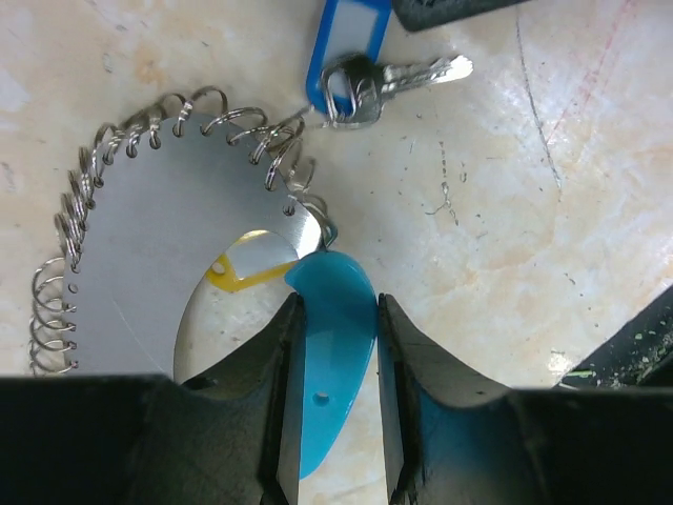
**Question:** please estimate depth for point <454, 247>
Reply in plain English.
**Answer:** 16.1 cm.

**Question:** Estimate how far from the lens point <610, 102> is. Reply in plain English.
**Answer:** 14.5 cm from the camera.

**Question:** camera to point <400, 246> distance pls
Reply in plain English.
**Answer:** Roughly 16.2 cm.

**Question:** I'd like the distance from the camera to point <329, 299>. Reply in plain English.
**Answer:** I'd estimate 13.9 cm.

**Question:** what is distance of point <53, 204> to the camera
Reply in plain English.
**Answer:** I'd estimate 16.3 cm.

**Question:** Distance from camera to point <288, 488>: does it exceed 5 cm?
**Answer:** yep

